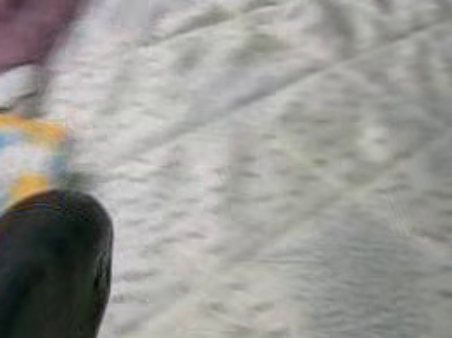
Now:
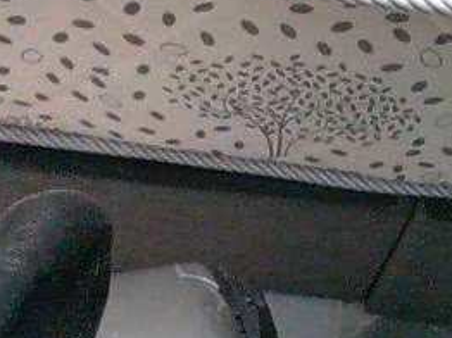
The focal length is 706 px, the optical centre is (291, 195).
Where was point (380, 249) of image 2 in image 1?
out of view
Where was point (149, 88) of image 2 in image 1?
out of view
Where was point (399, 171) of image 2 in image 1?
out of view
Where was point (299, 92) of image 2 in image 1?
out of view
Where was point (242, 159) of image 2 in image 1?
out of view
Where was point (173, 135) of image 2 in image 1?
out of view
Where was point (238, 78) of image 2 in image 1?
out of view
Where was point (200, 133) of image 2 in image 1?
out of view
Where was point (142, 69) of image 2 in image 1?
out of view
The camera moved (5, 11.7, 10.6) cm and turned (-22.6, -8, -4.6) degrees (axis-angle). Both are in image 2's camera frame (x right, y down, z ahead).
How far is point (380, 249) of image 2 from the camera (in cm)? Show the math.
Match in image 1: out of view, so can't triangulate
Depth ≈ 44.3 cm
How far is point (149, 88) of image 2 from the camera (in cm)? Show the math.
Match in image 1: out of view, so can't triangulate
Depth ≈ 30.0 cm
